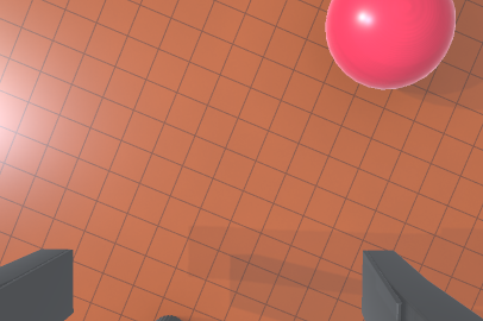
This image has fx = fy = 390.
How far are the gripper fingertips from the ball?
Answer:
around 0.103 m
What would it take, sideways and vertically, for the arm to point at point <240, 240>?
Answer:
right by 0.003 m, then up by 0.003 m
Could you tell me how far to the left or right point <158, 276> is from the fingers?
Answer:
left by 0.034 m
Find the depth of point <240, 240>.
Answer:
around 0.175 m
